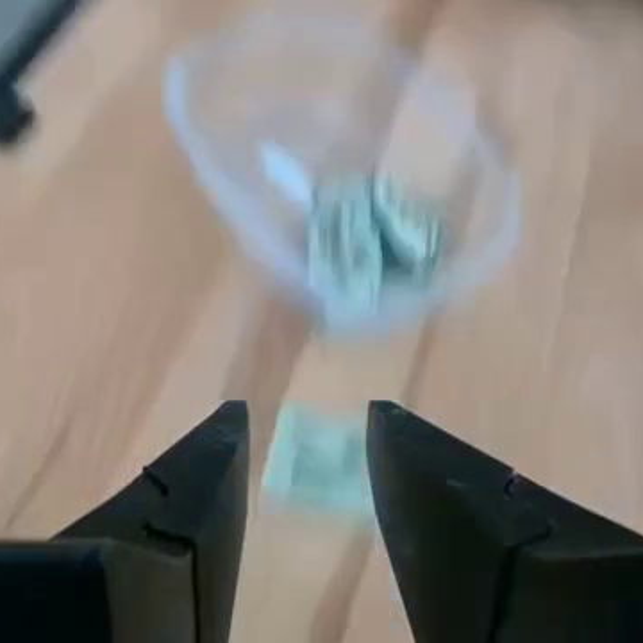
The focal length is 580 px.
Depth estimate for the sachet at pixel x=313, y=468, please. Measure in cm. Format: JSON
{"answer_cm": 20.8}
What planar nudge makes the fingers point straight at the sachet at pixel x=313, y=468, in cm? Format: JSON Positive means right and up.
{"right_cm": 1.2, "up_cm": -6.5}
